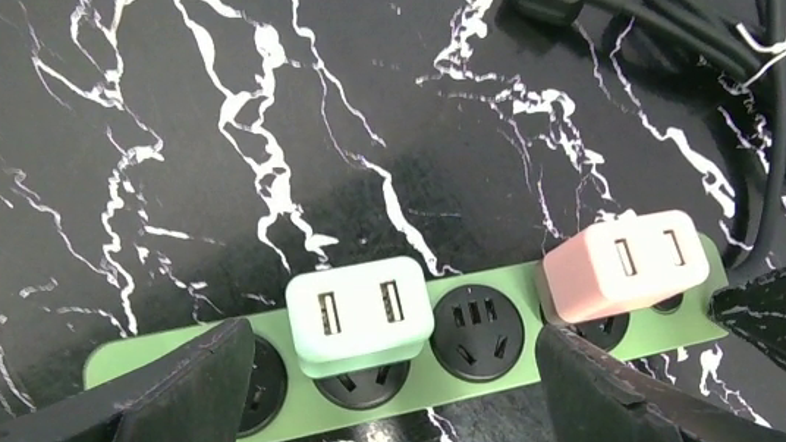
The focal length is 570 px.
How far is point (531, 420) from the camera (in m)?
0.240
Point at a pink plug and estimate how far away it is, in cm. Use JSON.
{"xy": [623, 265], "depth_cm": 17.9}
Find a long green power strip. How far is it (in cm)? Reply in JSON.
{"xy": [307, 414], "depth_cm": 19.9}
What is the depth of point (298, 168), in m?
0.249
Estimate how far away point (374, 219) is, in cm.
24.9
